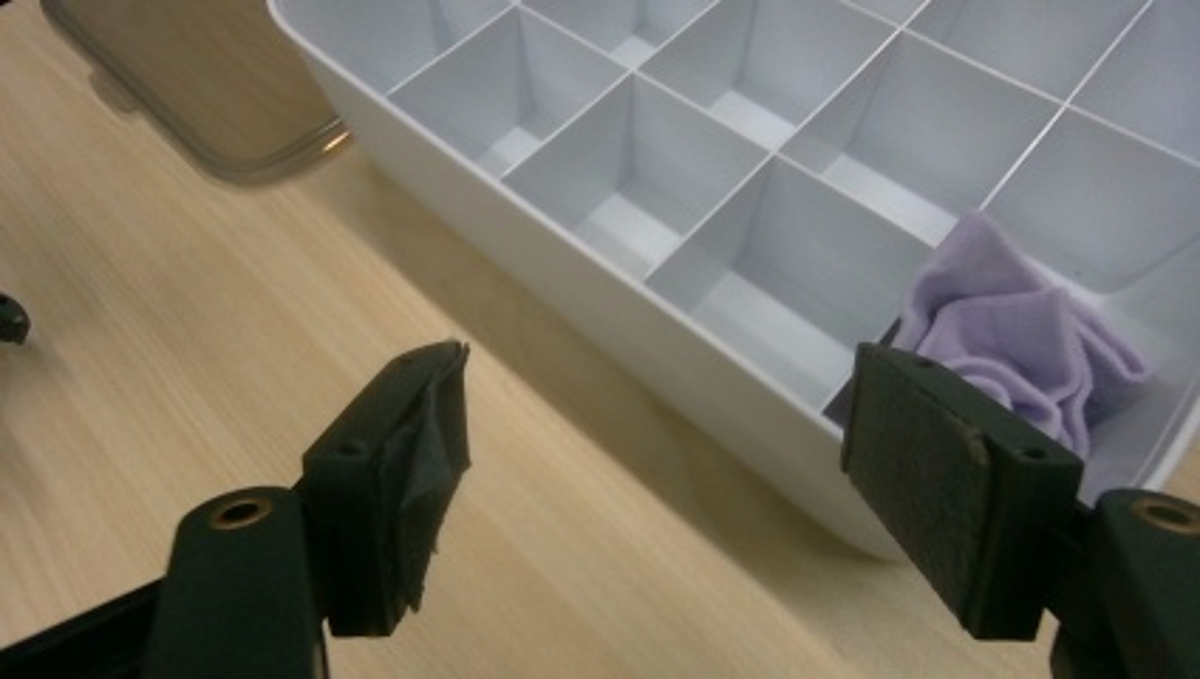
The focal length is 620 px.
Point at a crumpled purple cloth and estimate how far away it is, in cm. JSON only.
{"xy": [1020, 346], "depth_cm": 16.4}
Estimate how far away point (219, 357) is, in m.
0.240
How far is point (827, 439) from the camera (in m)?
0.138
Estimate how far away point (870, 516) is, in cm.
15.9
